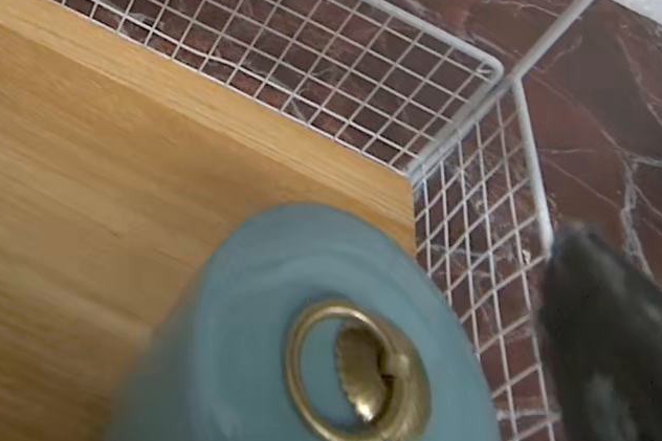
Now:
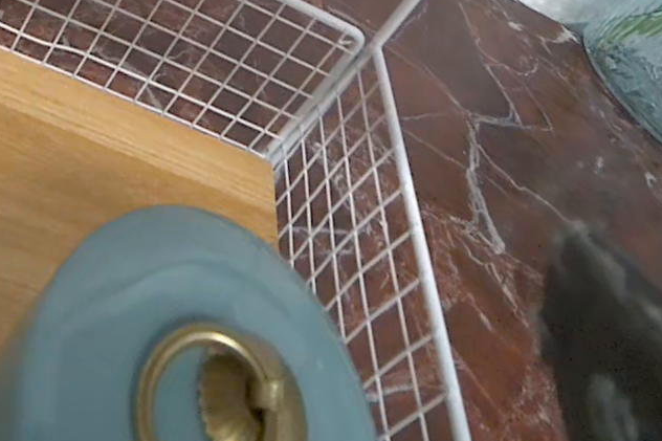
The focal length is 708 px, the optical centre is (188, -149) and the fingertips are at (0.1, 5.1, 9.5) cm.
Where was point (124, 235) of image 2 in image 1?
[270, 225]
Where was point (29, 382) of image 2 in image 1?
[194, 339]
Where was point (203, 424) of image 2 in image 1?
[340, 381]
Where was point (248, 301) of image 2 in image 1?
[380, 289]
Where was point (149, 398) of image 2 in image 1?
[296, 355]
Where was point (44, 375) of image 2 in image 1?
[206, 333]
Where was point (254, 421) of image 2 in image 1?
[383, 384]
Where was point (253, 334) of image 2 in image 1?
[384, 316]
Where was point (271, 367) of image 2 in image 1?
[399, 343]
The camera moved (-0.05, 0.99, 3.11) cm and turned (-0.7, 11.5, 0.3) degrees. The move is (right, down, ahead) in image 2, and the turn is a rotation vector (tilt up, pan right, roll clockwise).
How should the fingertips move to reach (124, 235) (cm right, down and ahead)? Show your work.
In image 1: (270, 225)
Lens distortion: small, but non-square pixels can throw off triangulation
Depth: about 14.7 cm
Right of the camera: about -1.3 cm
Down from the camera: about 7.4 cm
From the fingertips = (right, down, depth) - fingertips = (-1.3, 7.4, 14.7) - (0.1, 5.1, 9.5) = (-1.4, 2.3, 5.2) cm
Between the fingers? no
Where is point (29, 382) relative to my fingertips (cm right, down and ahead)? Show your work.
In image 1: (194, 339)
Lens distortion: small, but non-square pixels can throw off triangulation
Depth: about 12.0 cm
Right of the camera: about -2.7 cm
Down from the camera: about 8.4 cm
From the fingertips = (right, down, depth) - fingertips = (-2.7, 8.4, 12.0) - (0.1, 5.1, 9.5) = (-2.8, 3.3, 2.5) cm
Between the fingers? no
